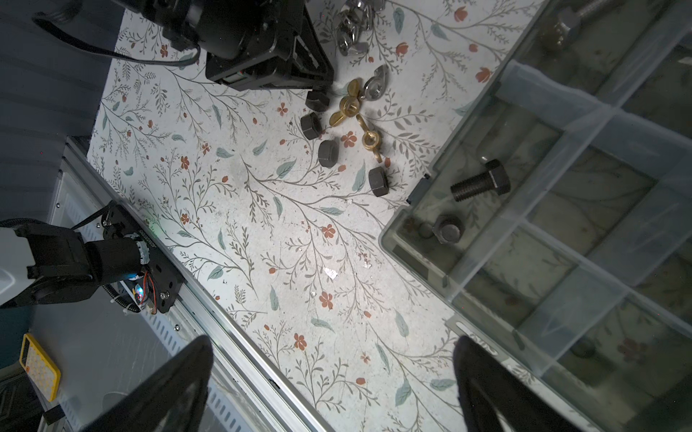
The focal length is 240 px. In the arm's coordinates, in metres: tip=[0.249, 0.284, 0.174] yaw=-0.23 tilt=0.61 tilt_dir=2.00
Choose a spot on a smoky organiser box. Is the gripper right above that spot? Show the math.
Smoky organiser box: at (412, 239)
Where the gripper would land: (395, 264)
Offset right in the image ≈ 0.016 m
Offset up in the image ≈ 0.023 m
Image right, in the arm's axes = (cos(yaw), sin(yaw)) = (cos(-0.23), sin(-0.23)) = (0.974, -0.228)
Image up, in the arm's axes = (-sin(yaw), cos(yaw)) = (0.228, 0.974)
Move = offset right × image right + offset up × image up = 0.016 × (0.974, -0.228) + 0.023 × (0.228, 0.974) = (0.021, 0.019) m
New position = tip + move = (0.249, 0.284) + (0.021, 0.019) = (0.270, 0.303) m
Distance to move = √(0.021² + 0.019²) = 0.028 m
Lined up (within 0.02 m)? 0.028 ≥ 0.02, so no
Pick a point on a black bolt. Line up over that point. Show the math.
Black bolt: at (481, 184)
Where the gripper would land: (395, 264)
Offset right in the image ≈ 0.071 m
Offset up in the image ≈ 0.069 m
Image right, in the arm's axes = (cos(yaw), sin(yaw)) = (cos(-0.23), sin(-0.23)) = (0.974, -0.228)
Image up, in the arm's axes = (-sin(yaw), cos(yaw)) = (0.228, 0.974)
Move = offset right × image right + offset up × image up = 0.071 × (0.974, -0.228) + 0.069 × (0.228, 0.974) = (0.085, 0.051) m
New position = tip + move = (0.249, 0.284) + (0.085, 0.051) = (0.334, 0.335) m
Distance to move = √(0.085² + 0.051²) = 0.099 m
Lined up already (within 0.02 m)? 0.099 ≥ 0.02, so no
